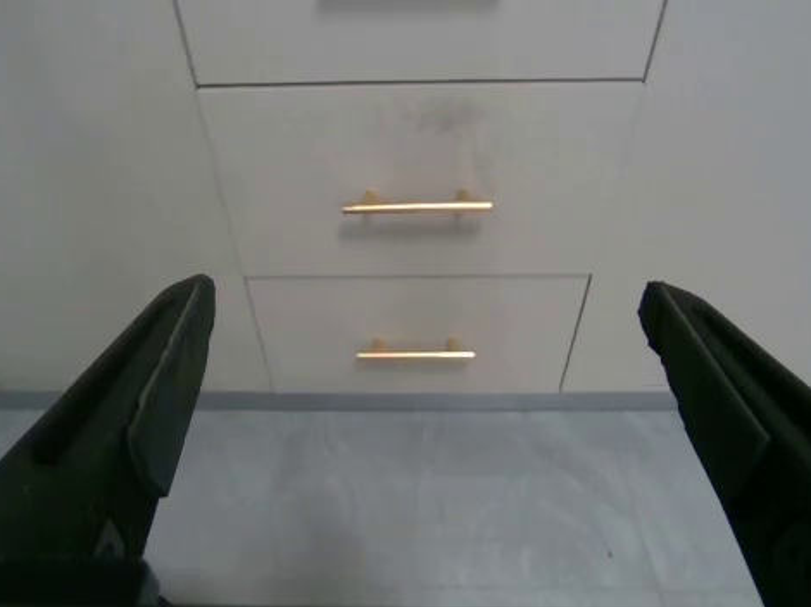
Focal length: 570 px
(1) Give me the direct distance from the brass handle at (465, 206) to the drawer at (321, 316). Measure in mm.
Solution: 225 mm
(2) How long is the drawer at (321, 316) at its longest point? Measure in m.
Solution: 0.374 m
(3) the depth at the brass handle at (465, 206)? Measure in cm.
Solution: 54.4 cm
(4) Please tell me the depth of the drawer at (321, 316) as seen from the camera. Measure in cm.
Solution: 66.9 cm
